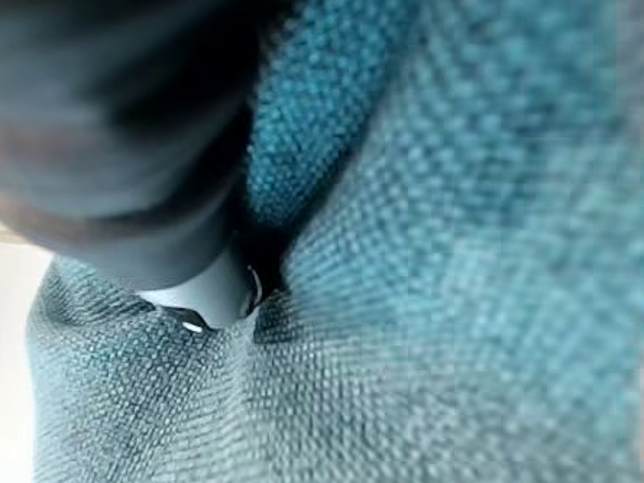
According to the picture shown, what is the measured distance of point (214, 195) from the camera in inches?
3.38

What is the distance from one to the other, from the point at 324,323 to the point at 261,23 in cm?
5.5

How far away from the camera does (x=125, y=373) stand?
0.104 metres

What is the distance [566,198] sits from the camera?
0.205 feet

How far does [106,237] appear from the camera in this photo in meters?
0.081

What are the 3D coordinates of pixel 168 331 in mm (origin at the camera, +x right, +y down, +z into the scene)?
(-37, 22, 107)

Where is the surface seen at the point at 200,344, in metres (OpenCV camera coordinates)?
(-0.029, 0.025, 0.105)

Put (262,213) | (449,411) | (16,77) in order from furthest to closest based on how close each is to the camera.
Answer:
(262,213) → (449,411) → (16,77)

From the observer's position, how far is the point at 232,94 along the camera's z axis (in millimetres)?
76

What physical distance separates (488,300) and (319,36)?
46 millimetres

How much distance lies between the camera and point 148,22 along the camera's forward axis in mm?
59

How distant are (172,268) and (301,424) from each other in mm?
42

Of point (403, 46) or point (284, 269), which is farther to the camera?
point (284, 269)

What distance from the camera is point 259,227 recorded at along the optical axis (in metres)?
0.100

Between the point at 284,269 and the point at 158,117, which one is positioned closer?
the point at 158,117

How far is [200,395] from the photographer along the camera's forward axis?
4.00 inches

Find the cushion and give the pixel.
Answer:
(458, 342)

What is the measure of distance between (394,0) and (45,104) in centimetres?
4.9
